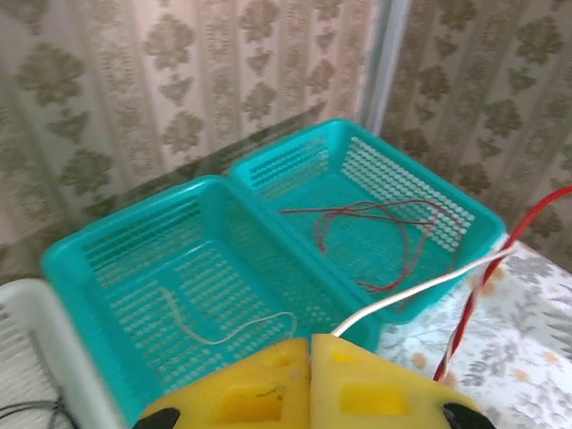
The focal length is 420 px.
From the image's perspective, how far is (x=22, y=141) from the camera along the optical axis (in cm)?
47.2

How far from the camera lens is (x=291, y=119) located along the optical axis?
0.765m

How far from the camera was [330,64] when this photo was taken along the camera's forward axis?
0.747 m

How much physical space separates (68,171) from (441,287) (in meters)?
0.484

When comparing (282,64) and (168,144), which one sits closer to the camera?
(168,144)

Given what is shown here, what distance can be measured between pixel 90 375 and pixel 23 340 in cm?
16.1

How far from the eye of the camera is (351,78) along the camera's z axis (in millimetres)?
814

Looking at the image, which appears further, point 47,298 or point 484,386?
point 484,386

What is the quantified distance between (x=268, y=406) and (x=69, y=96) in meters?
0.500

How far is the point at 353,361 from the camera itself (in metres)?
0.078

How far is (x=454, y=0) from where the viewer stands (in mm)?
661

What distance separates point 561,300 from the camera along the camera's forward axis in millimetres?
631

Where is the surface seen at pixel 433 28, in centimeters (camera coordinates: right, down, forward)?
(25.7, -32.5, 71.4)

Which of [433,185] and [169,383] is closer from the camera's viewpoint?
[169,383]

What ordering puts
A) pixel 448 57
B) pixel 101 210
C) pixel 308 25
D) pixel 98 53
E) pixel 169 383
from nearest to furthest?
pixel 98 53, pixel 169 383, pixel 101 210, pixel 308 25, pixel 448 57

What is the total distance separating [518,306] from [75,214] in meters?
0.649

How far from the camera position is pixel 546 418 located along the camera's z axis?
50.9 centimetres

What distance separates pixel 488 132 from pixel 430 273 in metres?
0.282

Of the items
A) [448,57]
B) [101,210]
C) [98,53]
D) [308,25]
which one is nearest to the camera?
[98,53]

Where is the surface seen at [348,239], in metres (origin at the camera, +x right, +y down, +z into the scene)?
(0.104, 0.041, 0.693)

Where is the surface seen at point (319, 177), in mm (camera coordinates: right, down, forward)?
(63, -69, 786)

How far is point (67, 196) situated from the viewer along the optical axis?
55.0 cm

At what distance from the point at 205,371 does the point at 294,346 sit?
48.9 cm
